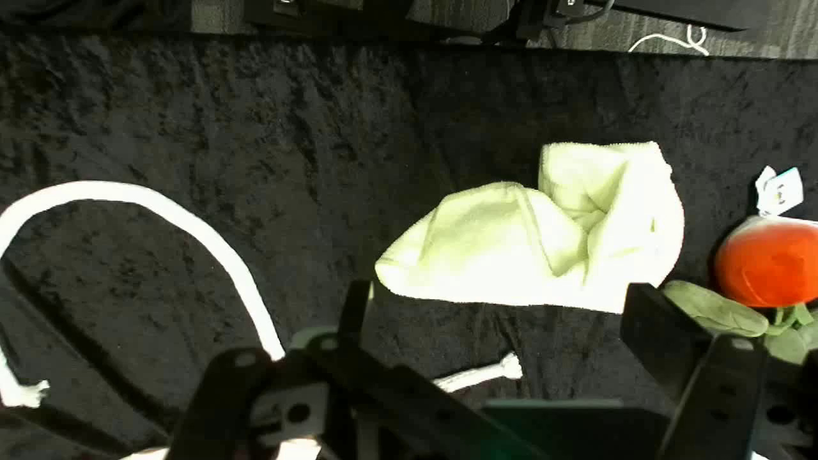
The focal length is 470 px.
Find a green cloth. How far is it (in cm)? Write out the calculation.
Position in the image: (527, 252)
Edges: (409, 228), (683, 228)
Span in the image = 683 - 409 = 274 px
Real span ≈ 20.7 cm
Distance from the camera = focal length * real span / span in the image = 470 * 20.7 / 274 = 35.5 cm
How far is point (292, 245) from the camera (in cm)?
38.3
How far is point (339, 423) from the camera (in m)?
0.114
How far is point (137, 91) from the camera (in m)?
0.344
